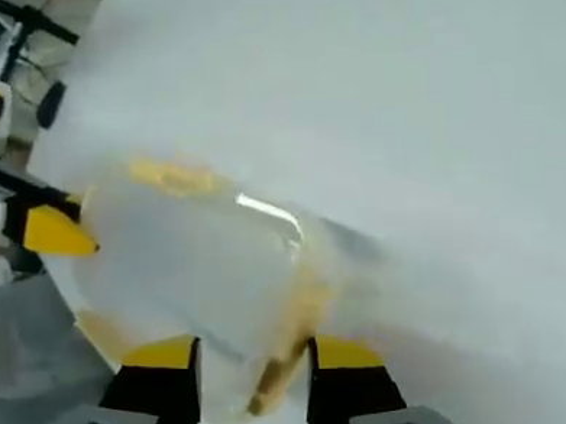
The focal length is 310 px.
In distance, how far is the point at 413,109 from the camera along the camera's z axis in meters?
0.173

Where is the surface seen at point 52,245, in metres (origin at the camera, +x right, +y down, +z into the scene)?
(-0.137, 0.023, 0.146)

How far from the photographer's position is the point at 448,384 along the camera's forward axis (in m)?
0.137

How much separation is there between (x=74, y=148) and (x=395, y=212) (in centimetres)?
44.3

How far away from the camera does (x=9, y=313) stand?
0.276 meters

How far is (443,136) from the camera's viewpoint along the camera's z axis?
162mm

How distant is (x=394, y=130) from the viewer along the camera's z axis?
17.7cm

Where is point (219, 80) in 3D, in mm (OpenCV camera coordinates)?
(-55, -118, 253)

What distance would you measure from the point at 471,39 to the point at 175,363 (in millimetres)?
243

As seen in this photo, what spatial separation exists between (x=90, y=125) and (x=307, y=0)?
33.8cm

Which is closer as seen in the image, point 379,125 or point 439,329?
point 439,329

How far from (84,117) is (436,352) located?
506 mm

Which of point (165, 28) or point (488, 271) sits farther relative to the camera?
point (165, 28)

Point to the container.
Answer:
(194, 264)

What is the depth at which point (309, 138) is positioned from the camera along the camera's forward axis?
20.4cm

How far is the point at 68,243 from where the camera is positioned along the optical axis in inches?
6.02

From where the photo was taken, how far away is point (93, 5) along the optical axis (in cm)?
242.7

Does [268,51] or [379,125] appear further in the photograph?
[268,51]
